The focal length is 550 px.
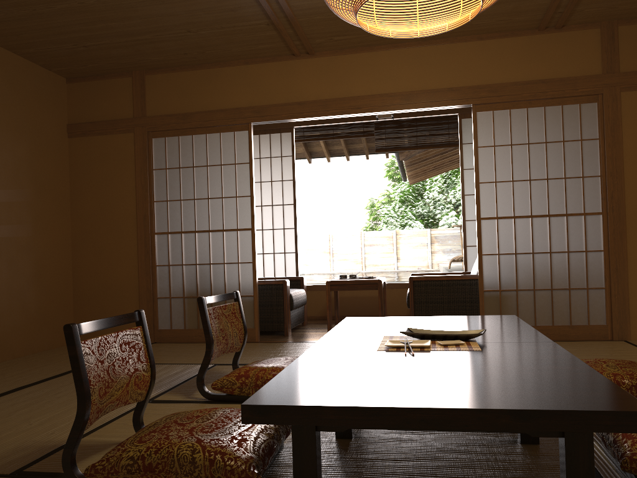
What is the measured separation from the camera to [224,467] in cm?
167

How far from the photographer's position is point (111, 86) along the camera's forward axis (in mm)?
5134

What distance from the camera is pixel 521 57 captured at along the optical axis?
4449 millimetres

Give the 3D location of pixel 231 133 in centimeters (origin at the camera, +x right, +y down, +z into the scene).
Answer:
(-137, -183, 866)

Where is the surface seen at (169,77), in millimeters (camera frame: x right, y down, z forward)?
(-1358, -1571, 5026)

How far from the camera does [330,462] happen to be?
1967 millimetres

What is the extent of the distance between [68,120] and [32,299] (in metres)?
1.73

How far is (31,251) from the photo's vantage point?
15.3 ft

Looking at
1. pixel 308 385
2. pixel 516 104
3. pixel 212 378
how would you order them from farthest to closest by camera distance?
pixel 516 104, pixel 212 378, pixel 308 385

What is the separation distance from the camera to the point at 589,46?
435cm

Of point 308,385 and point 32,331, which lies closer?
point 308,385

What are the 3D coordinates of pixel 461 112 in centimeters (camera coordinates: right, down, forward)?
(160, -153, 615)

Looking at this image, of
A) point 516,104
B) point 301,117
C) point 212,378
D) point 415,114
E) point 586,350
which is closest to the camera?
point 212,378

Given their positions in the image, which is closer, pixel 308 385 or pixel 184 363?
pixel 308 385

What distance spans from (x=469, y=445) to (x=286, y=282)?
10.6ft

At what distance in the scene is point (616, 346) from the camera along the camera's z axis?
403 cm

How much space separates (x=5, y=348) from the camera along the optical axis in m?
4.35

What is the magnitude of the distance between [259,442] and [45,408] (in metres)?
1.62

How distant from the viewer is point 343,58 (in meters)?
4.72

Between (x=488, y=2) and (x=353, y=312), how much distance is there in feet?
14.9

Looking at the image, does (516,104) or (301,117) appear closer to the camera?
(516,104)

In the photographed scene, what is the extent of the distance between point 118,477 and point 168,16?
3314 mm

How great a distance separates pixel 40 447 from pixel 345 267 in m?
10.5
